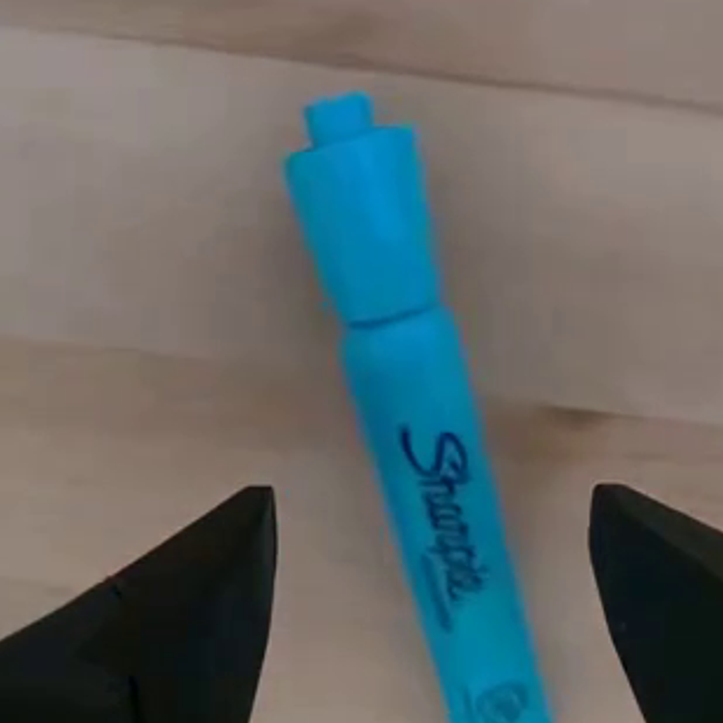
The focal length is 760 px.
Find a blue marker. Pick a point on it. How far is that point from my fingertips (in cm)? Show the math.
Where the fingertips would meet: pixel (441, 525), depth ~ 11.0 cm
Blue marker: pixel (352, 176), depth ~ 9.9 cm
Ahead = object depth - fingertip depth = 9.9 - 11.0 = -1.1 cm
Right of the fingertips ~ -1.3 cm
Down from the fingertips ~ -4.7 cm
Straight-line distance = sqrt(ahead**2 + right**2 + down**2) = sqrt((-1.1)**2 + (-1.3)**2 + (-4.7)**2) = 5.0 cm
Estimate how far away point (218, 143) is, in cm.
11.7
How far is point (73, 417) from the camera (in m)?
0.136
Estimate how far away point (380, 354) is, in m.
0.108
